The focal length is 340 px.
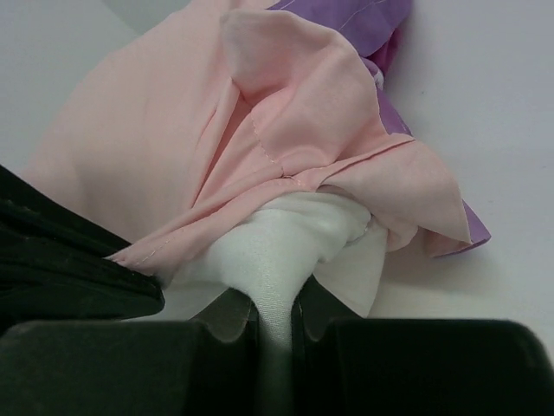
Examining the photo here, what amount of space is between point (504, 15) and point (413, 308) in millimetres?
265

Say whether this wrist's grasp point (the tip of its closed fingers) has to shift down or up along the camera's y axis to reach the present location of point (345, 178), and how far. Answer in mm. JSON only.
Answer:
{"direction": "up", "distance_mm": 35}

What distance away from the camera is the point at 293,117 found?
0.426ft

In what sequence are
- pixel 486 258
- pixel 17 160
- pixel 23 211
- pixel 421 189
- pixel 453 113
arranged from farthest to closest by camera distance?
pixel 17 160 → pixel 453 113 → pixel 486 258 → pixel 421 189 → pixel 23 211

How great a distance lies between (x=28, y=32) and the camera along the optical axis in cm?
58.3

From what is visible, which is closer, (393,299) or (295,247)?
(295,247)

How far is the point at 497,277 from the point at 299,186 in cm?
15.2

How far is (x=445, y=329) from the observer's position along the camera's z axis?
34 mm

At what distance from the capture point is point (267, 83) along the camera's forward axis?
5.61 inches

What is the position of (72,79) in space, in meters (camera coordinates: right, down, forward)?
(-0.393, -0.246, 0.633)

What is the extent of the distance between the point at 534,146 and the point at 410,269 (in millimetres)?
116

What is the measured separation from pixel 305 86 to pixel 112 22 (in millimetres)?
735

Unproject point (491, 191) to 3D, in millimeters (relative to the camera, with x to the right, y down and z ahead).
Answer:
(142, -12, 228)

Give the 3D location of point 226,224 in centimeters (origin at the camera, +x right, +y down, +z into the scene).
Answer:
(-1.8, 0.5, 11.2)

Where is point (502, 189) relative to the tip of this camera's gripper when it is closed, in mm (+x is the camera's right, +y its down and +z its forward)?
(149, -37, 75)

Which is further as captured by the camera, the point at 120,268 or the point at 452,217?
the point at 452,217

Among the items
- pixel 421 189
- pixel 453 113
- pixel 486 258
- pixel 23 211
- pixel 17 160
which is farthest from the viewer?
pixel 17 160

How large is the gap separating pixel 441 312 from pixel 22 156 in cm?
67.6

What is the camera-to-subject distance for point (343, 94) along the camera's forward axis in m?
0.13

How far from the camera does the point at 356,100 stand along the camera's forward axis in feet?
0.42

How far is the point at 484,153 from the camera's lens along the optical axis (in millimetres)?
243

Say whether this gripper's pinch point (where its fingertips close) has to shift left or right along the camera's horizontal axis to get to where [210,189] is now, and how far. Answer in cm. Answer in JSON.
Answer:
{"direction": "left", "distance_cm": 2.6}

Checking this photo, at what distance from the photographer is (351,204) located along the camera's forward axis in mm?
132

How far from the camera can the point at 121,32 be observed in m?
0.69

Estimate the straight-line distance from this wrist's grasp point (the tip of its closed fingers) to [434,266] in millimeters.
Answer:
128

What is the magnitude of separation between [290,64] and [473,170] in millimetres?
173

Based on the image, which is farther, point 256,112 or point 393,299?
point 393,299
